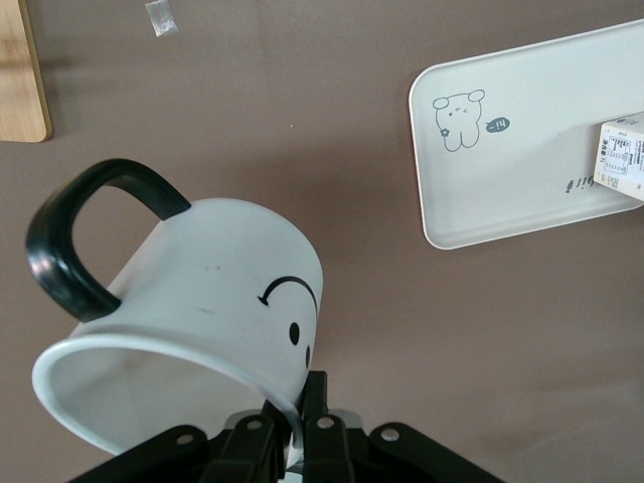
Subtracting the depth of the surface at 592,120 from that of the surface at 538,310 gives 0.103 m.
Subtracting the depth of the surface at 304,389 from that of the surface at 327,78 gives 0.270 m.
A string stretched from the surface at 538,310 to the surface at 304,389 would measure 0.520 m.
